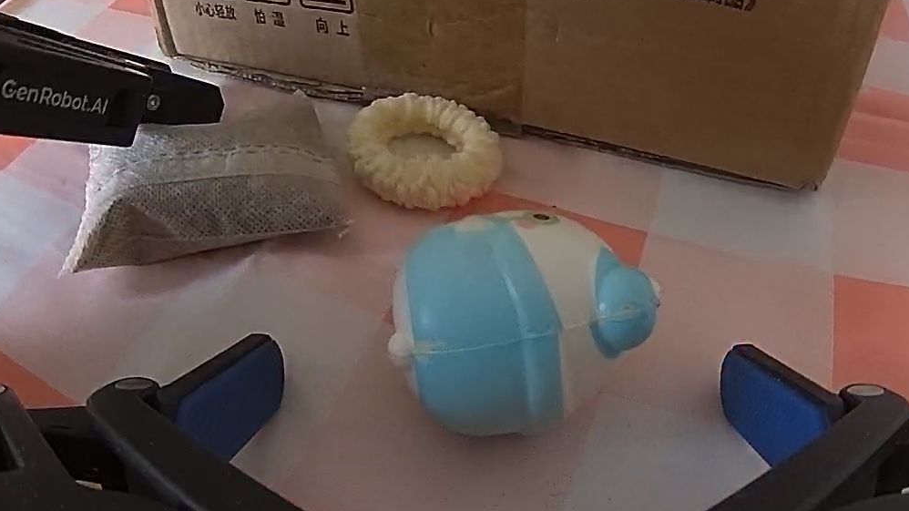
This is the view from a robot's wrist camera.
| the blue-and-white plush toy at (515, 311) grasp width | 1.7 in |
| the cream scrunchie at (423, 183) grasp width | 1.7 in |
| sensor-to-box at (711, 35) distance | 6.7 in |
| the blue-and-white plush toy at (515, 311)/the cream scrunchie at (423, 183) farther from lens | the cream scrunchie |
